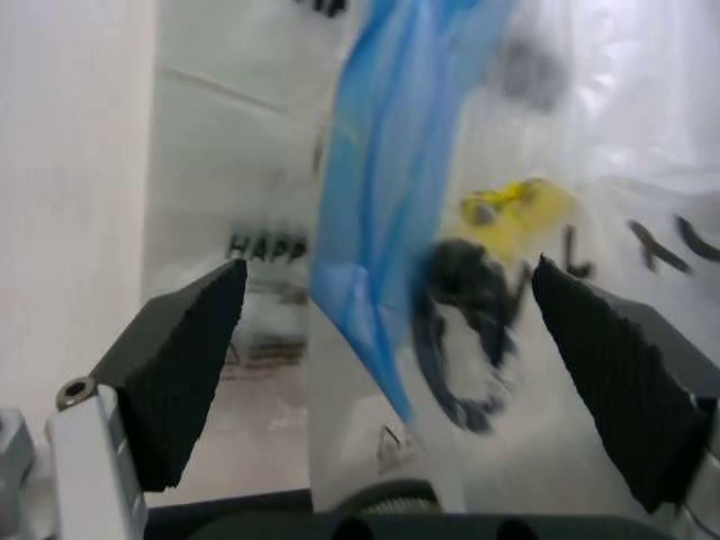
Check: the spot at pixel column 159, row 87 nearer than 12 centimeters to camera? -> no
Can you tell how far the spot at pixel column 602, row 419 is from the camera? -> Looks like 9.5 centimeters.
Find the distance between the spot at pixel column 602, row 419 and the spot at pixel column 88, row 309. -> Looks like 31.1 centimeters.
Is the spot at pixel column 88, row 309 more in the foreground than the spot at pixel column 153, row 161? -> no
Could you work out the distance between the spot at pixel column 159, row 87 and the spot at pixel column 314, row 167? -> Best guess: 10.1 centimeters.
